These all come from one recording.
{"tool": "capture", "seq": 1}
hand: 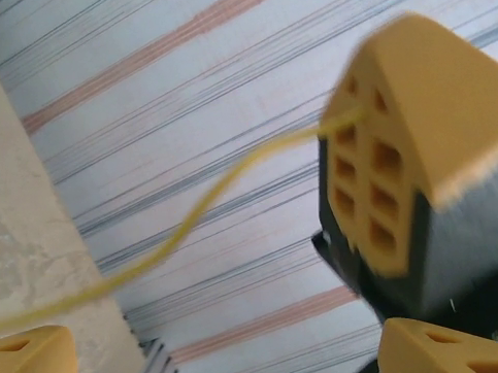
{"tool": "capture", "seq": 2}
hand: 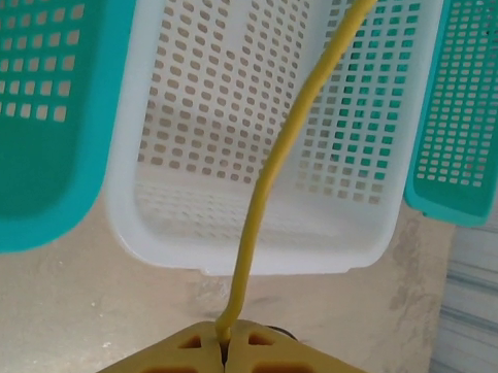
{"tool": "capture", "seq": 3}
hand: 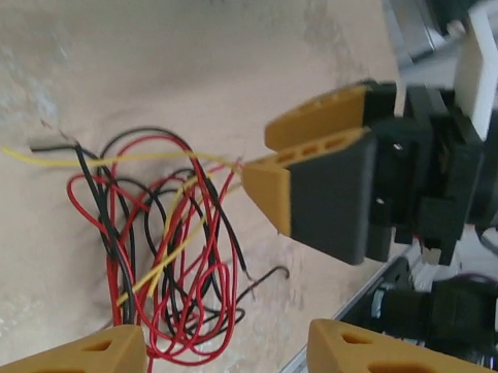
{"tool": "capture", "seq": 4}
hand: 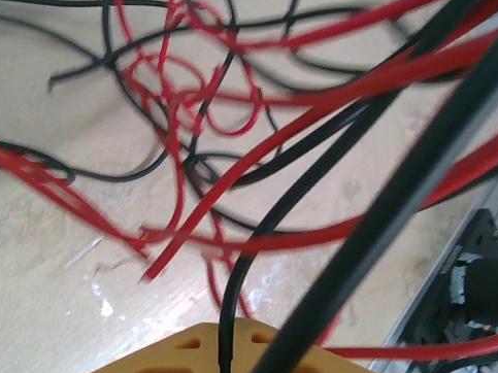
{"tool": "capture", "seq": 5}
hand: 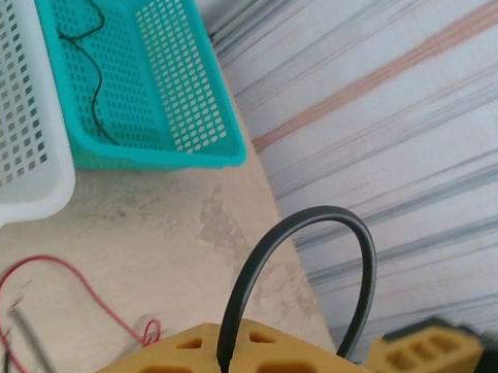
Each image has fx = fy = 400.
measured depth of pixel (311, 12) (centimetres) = 77.4
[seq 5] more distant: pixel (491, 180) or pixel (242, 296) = pixel (491, 180)
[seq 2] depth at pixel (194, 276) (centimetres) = 34.0
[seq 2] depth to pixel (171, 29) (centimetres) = 28.2
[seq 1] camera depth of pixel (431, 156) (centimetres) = 8.6
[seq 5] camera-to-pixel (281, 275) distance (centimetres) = 68.1
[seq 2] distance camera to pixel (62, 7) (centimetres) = 16.6
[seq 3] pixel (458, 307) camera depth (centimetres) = 45.4
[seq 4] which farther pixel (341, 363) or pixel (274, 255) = pixel (274, 255)
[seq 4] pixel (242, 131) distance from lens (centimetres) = 26.5
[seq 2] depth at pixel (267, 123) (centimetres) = 36.4
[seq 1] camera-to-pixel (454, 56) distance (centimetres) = 9.1
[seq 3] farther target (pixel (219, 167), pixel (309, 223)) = pixel (219, 167)
